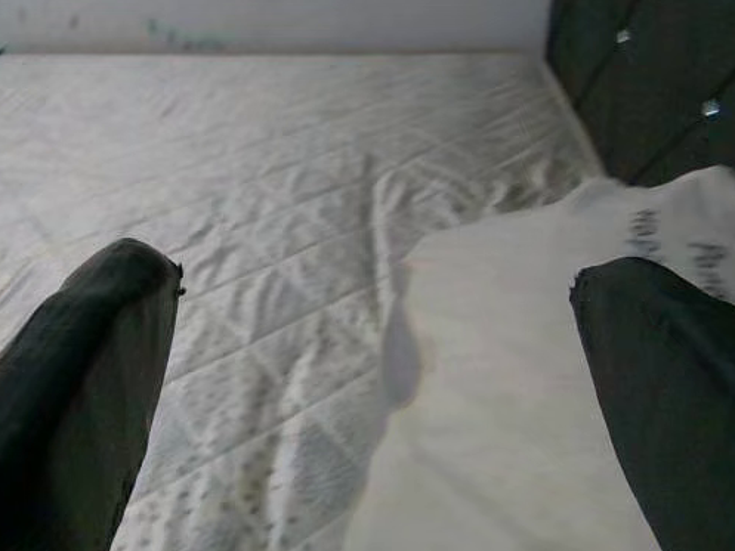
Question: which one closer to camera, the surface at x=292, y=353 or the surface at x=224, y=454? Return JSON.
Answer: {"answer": "surface at x=224, y=454"}

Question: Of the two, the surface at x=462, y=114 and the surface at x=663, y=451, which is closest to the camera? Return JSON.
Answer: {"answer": "surface at x=663, y=451"}

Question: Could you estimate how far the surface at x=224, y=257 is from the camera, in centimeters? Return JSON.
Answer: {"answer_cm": 71.3}

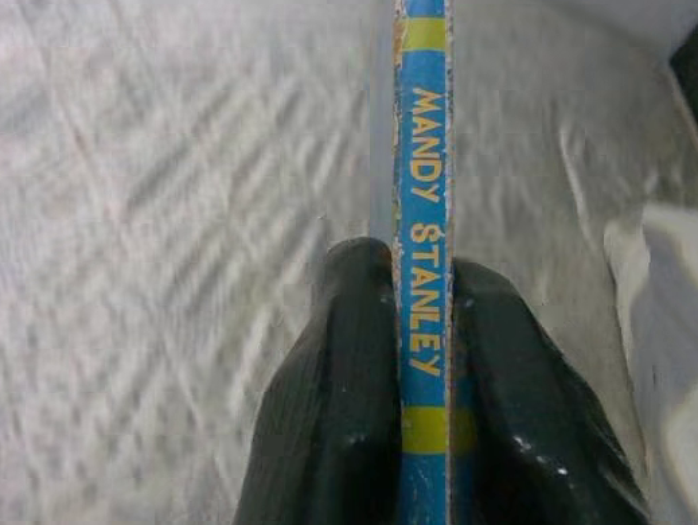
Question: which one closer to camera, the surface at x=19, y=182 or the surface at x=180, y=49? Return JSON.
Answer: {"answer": "surface at x=19, y=182"}

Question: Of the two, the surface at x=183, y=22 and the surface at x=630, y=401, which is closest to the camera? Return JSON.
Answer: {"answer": "surface at x=630, y=401"}

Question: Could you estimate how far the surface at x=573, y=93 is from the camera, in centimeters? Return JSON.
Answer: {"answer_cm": 93.3}

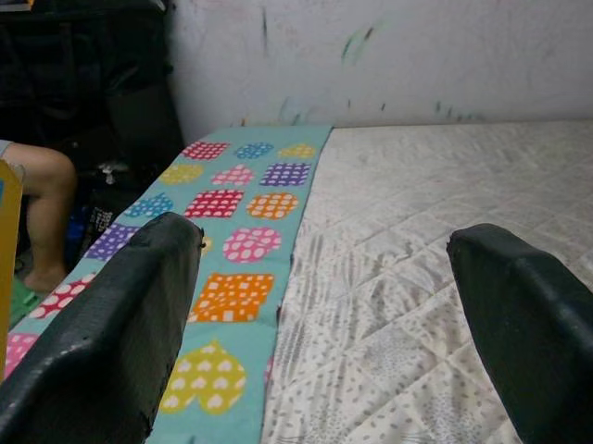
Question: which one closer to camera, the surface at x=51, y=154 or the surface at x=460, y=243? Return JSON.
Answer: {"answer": "surface at x=460, y=243"}

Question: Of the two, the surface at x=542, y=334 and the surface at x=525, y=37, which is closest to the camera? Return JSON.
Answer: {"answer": "surface at x=542, y=334"}

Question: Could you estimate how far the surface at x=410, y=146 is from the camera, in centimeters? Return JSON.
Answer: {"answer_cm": 114.4}

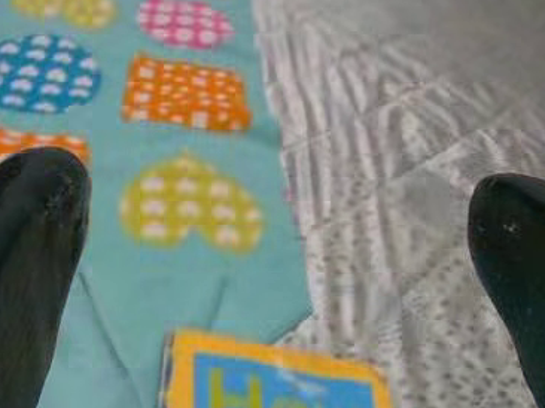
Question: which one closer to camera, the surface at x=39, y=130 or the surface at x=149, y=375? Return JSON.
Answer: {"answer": "surface at x=149, y=375"}

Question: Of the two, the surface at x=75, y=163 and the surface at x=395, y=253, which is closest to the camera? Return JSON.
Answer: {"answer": "surface at x=75, y=163"}

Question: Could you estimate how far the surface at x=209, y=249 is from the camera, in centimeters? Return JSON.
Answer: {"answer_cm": 49.7}

